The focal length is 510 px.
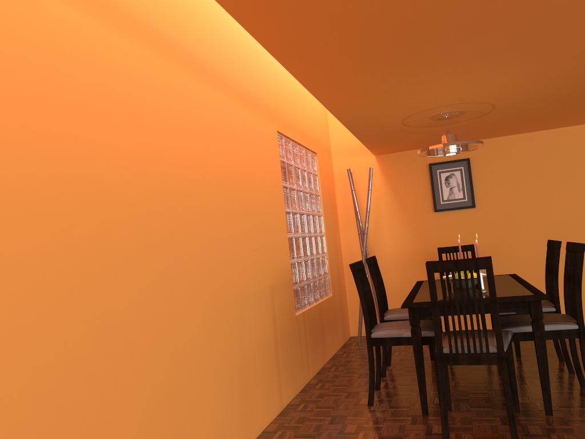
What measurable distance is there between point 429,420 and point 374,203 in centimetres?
262

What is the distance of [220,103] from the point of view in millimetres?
2570

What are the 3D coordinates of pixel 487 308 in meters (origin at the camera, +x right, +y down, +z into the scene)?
(0.97, 0.44, 2.52)

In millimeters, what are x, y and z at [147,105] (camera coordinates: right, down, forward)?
(-548, -431, 1916)

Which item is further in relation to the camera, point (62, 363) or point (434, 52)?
point (434, 52)

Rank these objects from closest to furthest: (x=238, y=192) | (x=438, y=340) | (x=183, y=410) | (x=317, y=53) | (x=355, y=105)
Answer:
1. (x=183, y=410)
2. (x=317, y=53)
3. (x=438, y=340)
4. (x=238, y=192)
5. (x=355, y=105)

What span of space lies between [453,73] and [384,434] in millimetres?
1803

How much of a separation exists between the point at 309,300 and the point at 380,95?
1623mm

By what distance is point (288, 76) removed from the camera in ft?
12.6

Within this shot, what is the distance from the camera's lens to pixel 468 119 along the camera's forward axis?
3689mm

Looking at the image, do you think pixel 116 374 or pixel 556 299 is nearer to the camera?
pixel 116 374

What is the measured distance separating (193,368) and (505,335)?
4.75ft

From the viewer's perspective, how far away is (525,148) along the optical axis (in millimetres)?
4489

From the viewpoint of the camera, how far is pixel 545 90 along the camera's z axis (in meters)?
3.07

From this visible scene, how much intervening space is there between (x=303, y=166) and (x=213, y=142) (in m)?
1.63

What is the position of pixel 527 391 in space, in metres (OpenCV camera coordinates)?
(1.30, 0.95, 2.80)

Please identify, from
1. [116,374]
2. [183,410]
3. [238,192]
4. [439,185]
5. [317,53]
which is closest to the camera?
[116,374]

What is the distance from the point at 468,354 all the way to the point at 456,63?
1352 mm

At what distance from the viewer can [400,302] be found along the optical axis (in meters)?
4.79

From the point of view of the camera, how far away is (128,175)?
68.8 inches

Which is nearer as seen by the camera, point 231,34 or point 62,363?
point 62,363

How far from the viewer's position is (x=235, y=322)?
2445 millimetres

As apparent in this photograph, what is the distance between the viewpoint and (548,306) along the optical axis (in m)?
3.10
